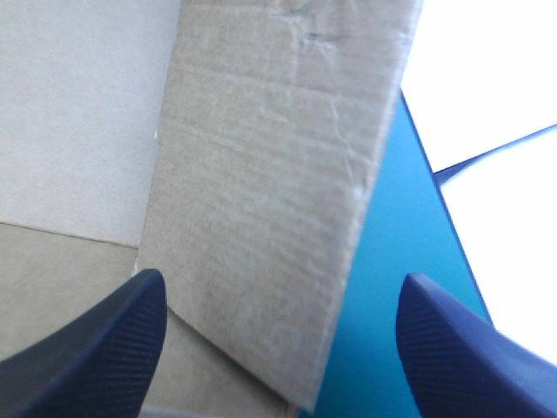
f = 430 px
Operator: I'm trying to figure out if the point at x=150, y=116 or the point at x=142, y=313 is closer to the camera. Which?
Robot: The point at x=142, y=313.
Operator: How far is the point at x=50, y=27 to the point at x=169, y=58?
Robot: 6 centimeters.
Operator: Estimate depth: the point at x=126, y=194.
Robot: 22 centimeters.
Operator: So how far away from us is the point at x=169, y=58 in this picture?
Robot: 22 centimeters.
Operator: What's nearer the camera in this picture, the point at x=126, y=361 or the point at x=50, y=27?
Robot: The point at x=126, y=361.
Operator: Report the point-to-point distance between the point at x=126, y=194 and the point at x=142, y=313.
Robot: 13 centimeters.
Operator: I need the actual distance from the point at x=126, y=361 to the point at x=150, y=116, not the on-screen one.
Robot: 15 centimeters.
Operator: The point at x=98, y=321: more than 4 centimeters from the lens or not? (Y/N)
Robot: Y.
